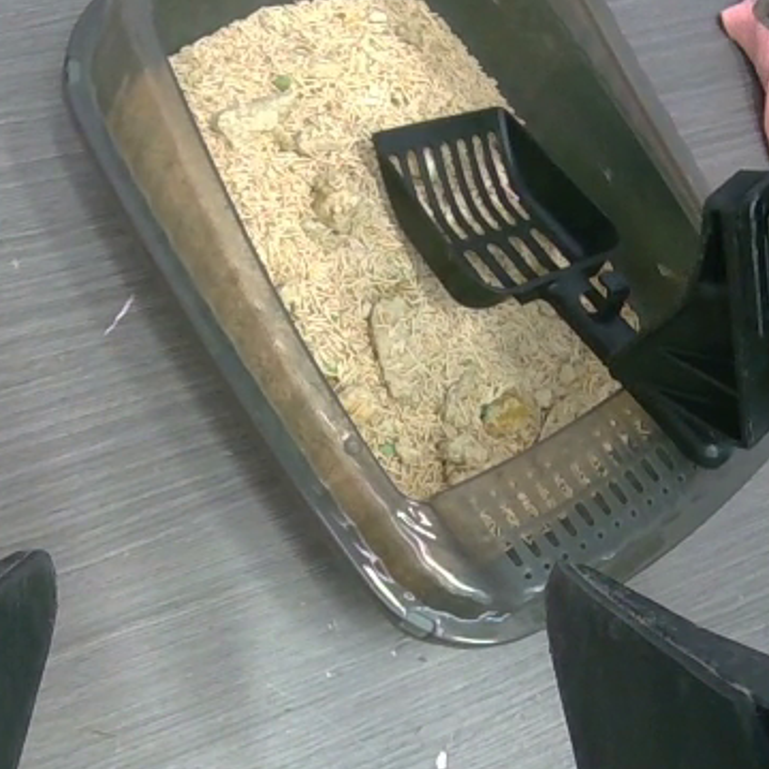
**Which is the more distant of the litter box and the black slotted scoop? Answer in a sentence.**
Of the litter box and the black slotted scoop, the one with the larger depth is the black slotted scoop.

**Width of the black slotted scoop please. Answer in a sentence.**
The breadth of the black slotted scoop is about 114 millimetres.

